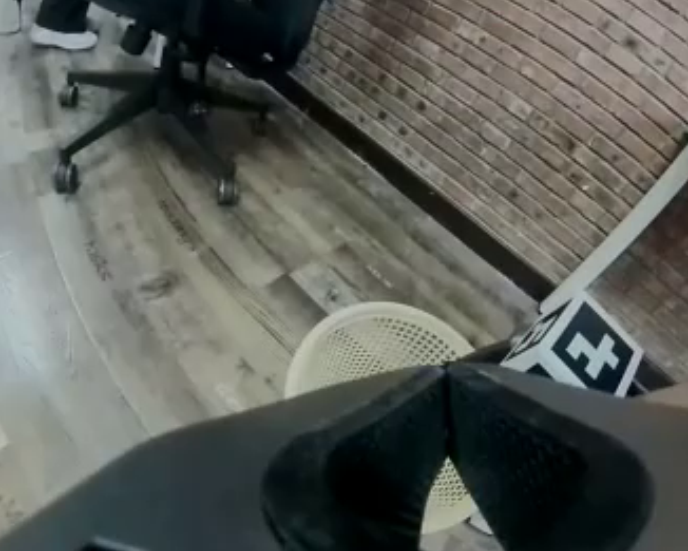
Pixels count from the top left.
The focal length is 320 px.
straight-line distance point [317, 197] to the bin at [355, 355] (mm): 625
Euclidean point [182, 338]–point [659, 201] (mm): 1171
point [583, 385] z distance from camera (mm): 145
